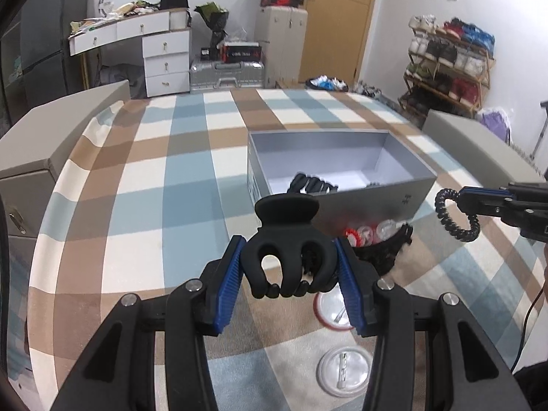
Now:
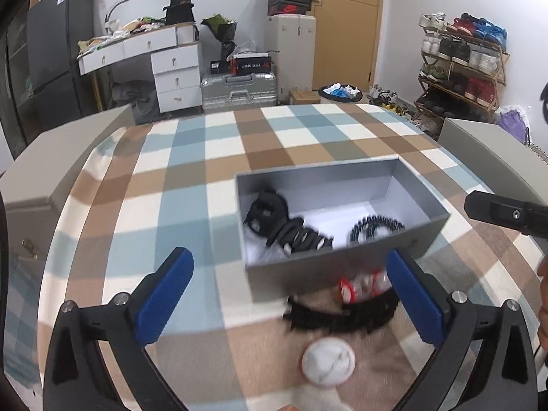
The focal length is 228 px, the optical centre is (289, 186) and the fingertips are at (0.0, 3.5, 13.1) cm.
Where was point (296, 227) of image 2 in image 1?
[305, 177]
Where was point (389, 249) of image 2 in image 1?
[386, 202]
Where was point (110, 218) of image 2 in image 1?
[112, 181]
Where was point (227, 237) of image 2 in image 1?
[234, 195]
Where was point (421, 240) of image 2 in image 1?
[413, 197]
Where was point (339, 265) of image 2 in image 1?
[344, 214]
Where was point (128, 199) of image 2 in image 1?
[131, 163]
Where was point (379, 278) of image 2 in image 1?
[378, 230]
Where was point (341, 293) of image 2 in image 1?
[348, 239]
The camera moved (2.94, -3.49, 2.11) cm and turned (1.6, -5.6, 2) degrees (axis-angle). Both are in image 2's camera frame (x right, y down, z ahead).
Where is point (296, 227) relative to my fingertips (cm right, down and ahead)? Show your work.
Same point in image 1: (305, 177)
Lens distortion: small
Corrected for the turn = (305, 177) rotated by (-1.6, 5.6, -2) degrees = (327, 182)
Shift in y = 182 − 227 = -45 px
Pixels from centre = 182 − 186 = -4 px
Depth = (focal length × move down − pixels from centre × move ahead) / shift = (228 × (-3.49) − (-4) × 2.11) / (-45) = (-795.72 − (-8.44)) / (-45) = -787.28 / (-45) = 17.5 cm
Right of the camera = (x − centre x) × depth / focal length = (296 − 289) × 17.5 / 228 = 0.5 cm
Down from the camera = (y − centre y) × depth / focal length = (227 − 186) × 17.5 / 228 = 3.1 cm
Offset = (right, down, depth) − fingertips = (0.5, 3.1, 17.5) − (0.0, 3.5, 13.1) = (0.5, -0.4, 4.4) cm
If I closed now, would that point be between the fingertips? no
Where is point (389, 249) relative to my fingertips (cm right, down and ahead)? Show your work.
Same point in image 1: (386, 202)
Lens distortion: too large to triangulate
Estimated depth ≈ 16.4 cm
Right of the camera ≈ 7.9 cm
Down from the camera ≈ 5.0 cm
Offset = (right, down, depth) − fingertips = (7.9, 5.0, 16.4) − (0.0, 3.5, 13.1) = (7.9, 1.5, 3.3) cm
If I closed now, would that point be between the fingertips? no
